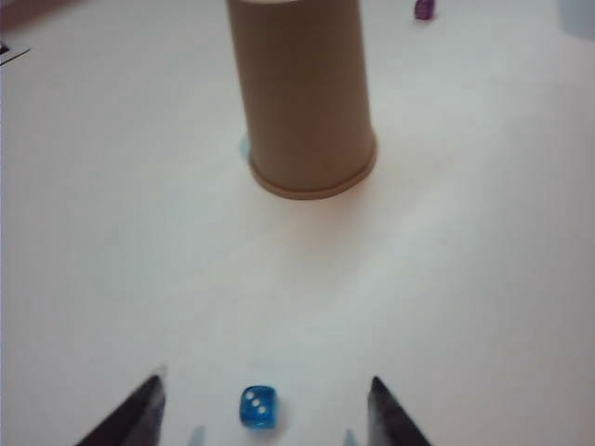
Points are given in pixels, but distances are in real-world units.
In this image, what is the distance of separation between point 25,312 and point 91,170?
9.3cm

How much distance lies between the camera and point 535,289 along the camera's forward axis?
6.72 inches

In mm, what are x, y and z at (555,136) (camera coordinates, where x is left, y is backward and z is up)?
(-130, -221, 46)

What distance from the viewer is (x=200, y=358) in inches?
6.73

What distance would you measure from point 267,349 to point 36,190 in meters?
0.175

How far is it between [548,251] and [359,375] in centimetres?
9.7

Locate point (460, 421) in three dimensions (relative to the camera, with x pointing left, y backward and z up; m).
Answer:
(-0.053, -0.145, -0.068)

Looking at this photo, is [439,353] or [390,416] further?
[439,353]

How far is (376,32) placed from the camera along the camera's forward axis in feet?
1.012

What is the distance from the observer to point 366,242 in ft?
0.641

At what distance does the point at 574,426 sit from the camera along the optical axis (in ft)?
0.457

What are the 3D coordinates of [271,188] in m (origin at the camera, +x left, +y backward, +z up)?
(0.018, -0.221, 0.019)

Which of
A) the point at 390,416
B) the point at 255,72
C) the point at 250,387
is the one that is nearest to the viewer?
the point at 390,416

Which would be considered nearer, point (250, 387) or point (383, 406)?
point (383, 406)

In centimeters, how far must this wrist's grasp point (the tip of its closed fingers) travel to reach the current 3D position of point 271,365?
7.3

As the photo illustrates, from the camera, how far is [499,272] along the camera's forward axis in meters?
0.177

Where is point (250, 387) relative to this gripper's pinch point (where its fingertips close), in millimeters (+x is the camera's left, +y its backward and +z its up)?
(10, -55, -20)

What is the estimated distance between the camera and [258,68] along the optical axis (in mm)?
170

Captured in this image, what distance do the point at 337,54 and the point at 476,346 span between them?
124 millimetres

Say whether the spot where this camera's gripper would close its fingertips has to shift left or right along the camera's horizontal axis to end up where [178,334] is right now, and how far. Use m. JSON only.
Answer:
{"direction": "left", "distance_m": 0.045}

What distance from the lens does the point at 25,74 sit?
1.100 ft

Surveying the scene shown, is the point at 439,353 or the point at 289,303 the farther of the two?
the point at 289,303

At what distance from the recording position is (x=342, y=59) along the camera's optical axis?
0.556 ft

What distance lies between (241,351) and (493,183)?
0.467 ft

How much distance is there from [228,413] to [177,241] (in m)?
0.089

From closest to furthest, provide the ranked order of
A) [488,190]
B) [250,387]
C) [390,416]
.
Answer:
[390,416] → [250,387] → [488,190]

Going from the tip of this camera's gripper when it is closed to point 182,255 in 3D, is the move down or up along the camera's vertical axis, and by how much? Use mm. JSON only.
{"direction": "up", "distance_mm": 23}
